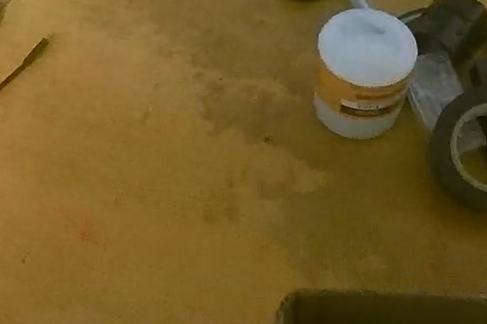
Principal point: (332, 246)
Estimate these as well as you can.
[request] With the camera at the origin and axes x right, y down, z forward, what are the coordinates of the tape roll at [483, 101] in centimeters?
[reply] (9.2, -7.6, 32.0)
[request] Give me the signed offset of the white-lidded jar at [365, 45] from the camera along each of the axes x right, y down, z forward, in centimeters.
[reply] (2.3, -10.2, 30.4)
